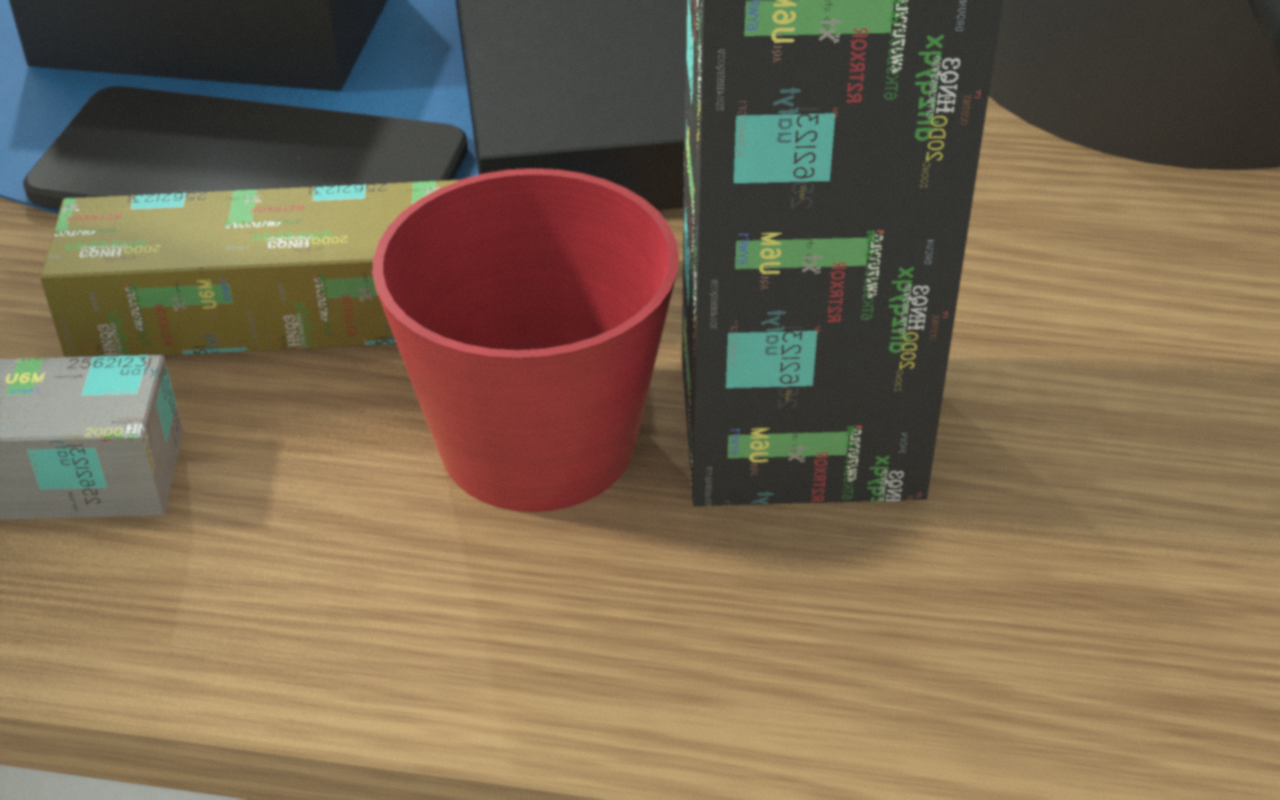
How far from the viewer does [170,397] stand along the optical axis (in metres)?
0.552

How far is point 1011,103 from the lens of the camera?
2.310ft

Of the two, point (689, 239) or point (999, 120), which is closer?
point (689, 239)

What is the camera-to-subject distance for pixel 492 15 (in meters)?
0.702

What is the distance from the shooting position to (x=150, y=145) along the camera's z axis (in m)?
0.676

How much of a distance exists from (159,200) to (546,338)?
0.478 feet

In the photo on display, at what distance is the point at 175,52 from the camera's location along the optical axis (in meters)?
0.717

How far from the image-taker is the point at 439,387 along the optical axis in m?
0.504

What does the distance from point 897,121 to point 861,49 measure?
0.024m

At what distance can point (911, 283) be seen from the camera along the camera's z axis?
19.06 inches

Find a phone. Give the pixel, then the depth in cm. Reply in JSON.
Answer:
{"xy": [232, 148], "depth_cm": 67.4}

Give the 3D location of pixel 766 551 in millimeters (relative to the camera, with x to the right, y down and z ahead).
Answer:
(39, 46, 529)

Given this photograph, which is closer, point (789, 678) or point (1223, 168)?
point (789, 678)

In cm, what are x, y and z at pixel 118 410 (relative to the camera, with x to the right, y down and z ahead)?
(-15.9, 0.3, 52.5)

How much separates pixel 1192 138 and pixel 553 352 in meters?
0.314

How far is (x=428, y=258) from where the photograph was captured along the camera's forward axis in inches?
21.31

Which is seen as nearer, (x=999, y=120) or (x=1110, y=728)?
(x=1110, y=728)

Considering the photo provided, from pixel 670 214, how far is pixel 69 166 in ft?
0.763
